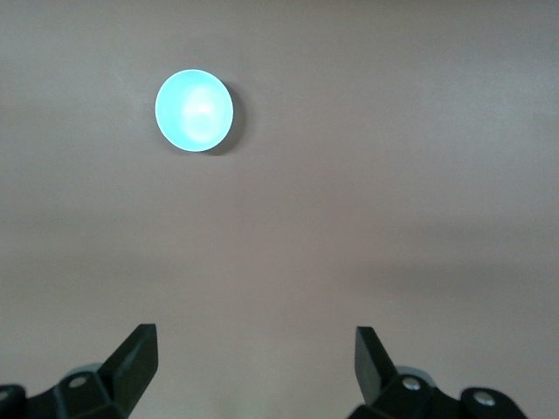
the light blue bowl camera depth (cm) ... 54.7
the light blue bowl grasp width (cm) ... 11.9
